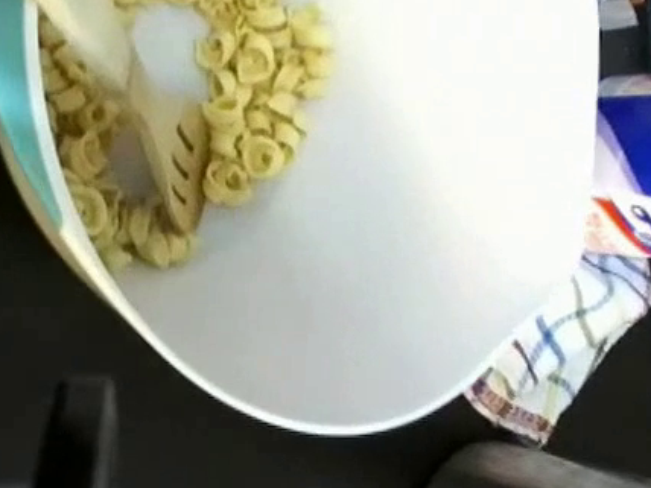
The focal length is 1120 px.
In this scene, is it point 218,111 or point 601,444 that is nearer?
point 218,111

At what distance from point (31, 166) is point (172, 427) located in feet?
0.863

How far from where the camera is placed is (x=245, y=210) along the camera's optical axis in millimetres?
534

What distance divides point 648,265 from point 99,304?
44.5cm

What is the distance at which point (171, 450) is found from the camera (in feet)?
1.825

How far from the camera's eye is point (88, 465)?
12.7 cm

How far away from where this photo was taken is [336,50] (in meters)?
0.537

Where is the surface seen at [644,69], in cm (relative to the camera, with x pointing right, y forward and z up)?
(21.1, 78.4, 11.6)

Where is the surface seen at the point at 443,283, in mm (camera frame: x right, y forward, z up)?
(51, 502, -18)

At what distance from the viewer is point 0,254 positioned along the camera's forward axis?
19.10 inches

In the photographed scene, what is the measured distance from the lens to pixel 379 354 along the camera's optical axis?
1.548ft

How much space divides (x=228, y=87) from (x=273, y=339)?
0.124 meters

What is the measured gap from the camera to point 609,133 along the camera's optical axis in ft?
2.145

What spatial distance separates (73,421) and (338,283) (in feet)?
1.212

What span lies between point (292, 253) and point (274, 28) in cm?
10.5

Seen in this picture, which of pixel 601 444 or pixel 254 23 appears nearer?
pixel 254 23

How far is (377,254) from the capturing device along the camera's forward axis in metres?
0.516

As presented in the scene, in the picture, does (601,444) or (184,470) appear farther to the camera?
(601,444)

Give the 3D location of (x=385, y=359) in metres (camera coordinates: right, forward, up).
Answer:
(0.024, 0.470, -0.049)

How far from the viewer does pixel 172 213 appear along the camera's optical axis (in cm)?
49.7

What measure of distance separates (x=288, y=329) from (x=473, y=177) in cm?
11.1
